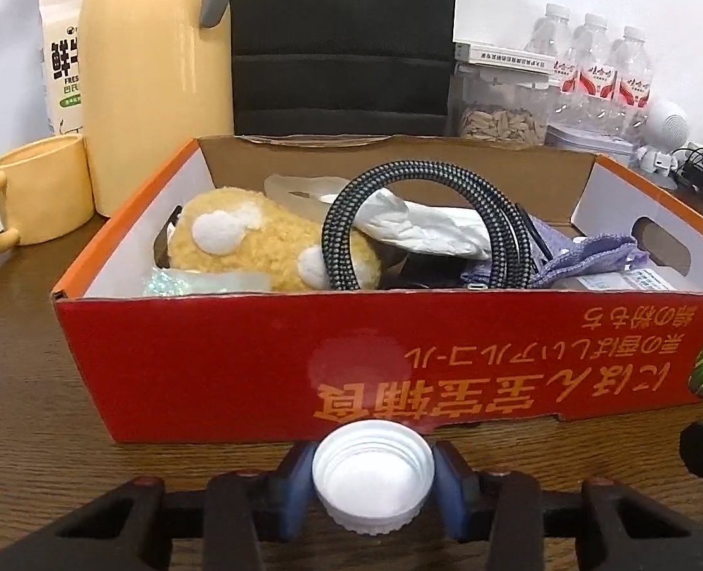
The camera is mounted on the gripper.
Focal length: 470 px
Prompt: Depth to the surface at (531, 302), please.
Response: 14.4 cm

Prompt: between the surface at (461, 520) and the surface at (351, 475) which is further from camera
Response: the surface at (351, 475)

Prompt: Let me know the depth of the surface at (308, 269).
Response: 19.2 cm

Prompt: From this vantage point, how far off is the surface at (7, 203)?
Response: 32.2 cm

Prompt: How far back from the lens is the surface at (349, 48)?
Response: 45.6 cm

Prompt: Less than 9.9 cm between the lens and the surface at (303, 303)? Yes or no?
Response: no

Prompt: How far is the surface at (7, 203) located from the surface at (351, 475)?
Response: 37.5 cm

